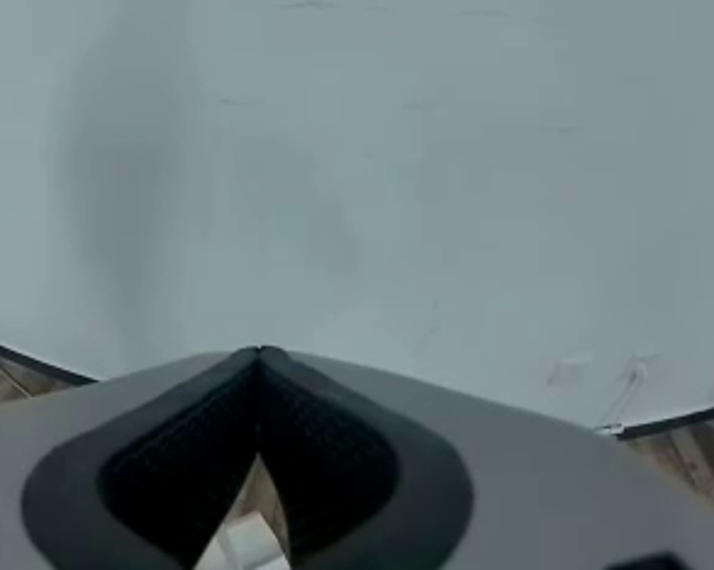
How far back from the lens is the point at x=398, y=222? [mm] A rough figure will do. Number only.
705
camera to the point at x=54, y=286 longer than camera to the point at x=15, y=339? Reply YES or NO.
NO
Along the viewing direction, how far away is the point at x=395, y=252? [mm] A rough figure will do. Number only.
744
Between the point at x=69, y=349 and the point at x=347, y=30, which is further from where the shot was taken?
point at x=69, y=349
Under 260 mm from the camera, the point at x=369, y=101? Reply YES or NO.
NO
